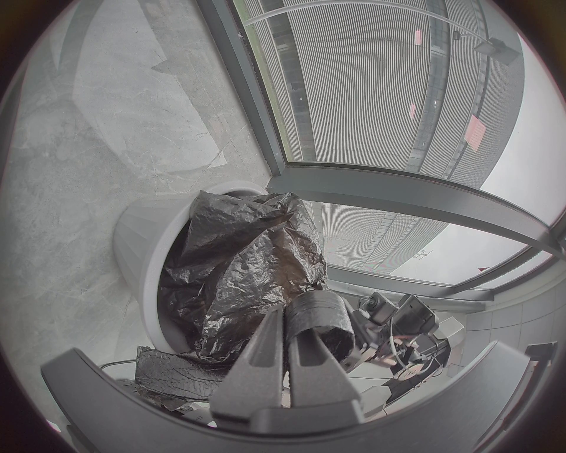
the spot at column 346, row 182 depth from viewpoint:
535mm
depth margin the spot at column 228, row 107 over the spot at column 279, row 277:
250mm
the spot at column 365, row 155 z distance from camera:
489mm
